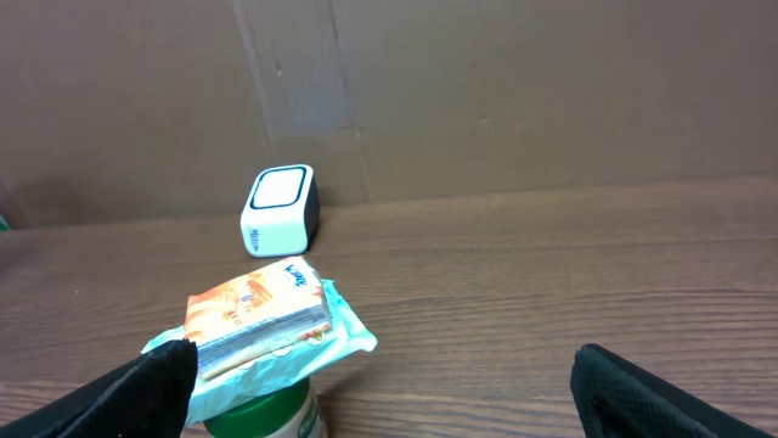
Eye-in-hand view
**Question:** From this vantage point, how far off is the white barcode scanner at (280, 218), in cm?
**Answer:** 50.8

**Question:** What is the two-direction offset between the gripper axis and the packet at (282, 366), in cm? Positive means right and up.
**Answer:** -5.6, -8.9

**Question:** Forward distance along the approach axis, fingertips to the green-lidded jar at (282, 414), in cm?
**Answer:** 8.3

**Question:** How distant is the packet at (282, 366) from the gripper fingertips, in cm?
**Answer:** 13.6

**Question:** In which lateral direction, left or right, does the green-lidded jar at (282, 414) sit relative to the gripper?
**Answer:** left

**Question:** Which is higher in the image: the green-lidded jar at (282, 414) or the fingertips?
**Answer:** the fingertips

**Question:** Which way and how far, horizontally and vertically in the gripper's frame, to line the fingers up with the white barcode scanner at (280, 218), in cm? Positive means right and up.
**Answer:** -13.9, -14.1

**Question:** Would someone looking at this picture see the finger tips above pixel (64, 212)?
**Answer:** no

